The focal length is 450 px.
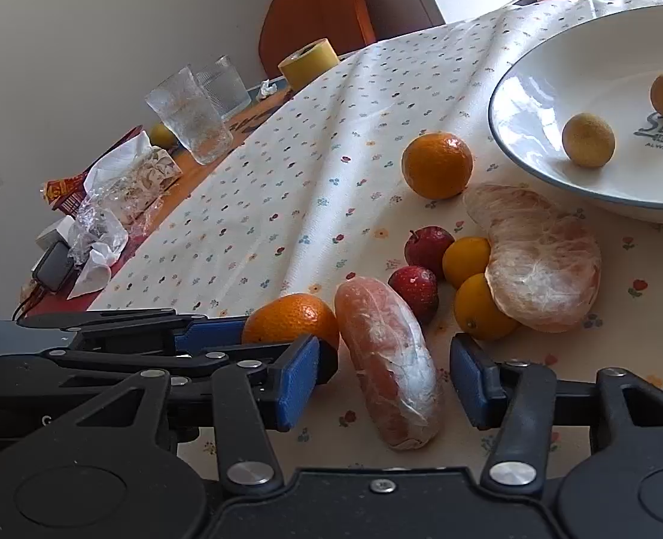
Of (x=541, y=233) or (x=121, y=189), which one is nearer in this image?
(x=541, y=233)

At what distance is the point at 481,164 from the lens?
0.795ft

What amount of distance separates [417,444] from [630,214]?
0.362 ft

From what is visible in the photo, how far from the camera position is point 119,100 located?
118.6cm

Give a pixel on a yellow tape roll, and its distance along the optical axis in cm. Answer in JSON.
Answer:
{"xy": [309, 63], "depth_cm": 55.0}

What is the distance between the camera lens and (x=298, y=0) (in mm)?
1136

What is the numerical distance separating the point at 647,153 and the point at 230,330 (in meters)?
0.21

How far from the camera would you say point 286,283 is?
24.7 cm

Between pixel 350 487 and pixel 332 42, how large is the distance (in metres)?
1.20

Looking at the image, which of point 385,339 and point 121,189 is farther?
point 121,189

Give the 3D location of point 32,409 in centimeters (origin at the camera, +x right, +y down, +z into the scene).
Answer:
(-8.7, 4.1, 10.3)

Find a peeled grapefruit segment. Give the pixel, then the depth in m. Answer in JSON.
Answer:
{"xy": [394, 357], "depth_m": 0.143}

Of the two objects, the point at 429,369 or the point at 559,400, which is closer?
the point at 559,400

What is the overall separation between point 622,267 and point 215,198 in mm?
372

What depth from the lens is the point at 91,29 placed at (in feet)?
3.48

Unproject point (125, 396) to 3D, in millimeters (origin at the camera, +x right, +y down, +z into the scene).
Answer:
(-43, 27, 83)

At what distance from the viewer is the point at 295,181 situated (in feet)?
1.17

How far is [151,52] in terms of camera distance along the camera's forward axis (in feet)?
3.81

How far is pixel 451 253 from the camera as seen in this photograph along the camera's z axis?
0.18 metres
